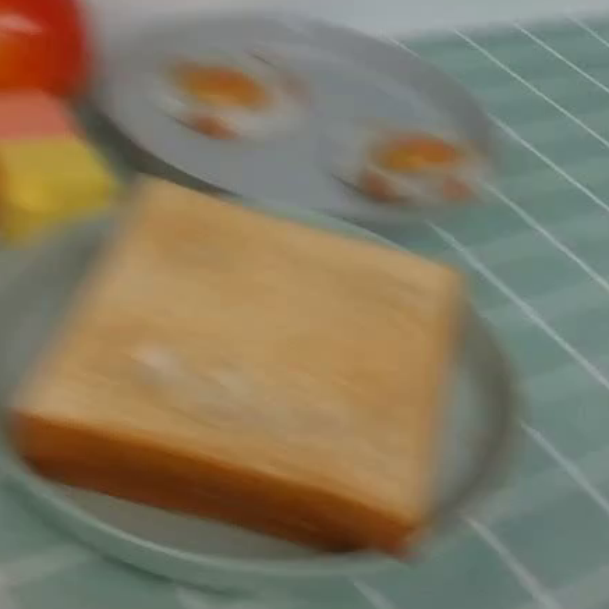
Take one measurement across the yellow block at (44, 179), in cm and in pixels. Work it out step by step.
True span: about 3.5 cm
Opposite edges: (28, 138), (62, 223)
Span in pixels = sqrt((62 - 28)^2 + (223 - 138)^2) = 92 px
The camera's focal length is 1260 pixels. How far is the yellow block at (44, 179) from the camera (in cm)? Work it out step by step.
Depth = focal length * true span / span in pixels = 1260 * 3.5 / 92 = 47.9 cm
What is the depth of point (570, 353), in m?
0.51
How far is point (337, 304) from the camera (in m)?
0.41
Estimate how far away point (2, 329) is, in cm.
41.5
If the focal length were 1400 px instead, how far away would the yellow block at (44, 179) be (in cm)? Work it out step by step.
Depth = focal length * true span / span in pixels = 1400 * 3.5 / 92 = 53.3 cm
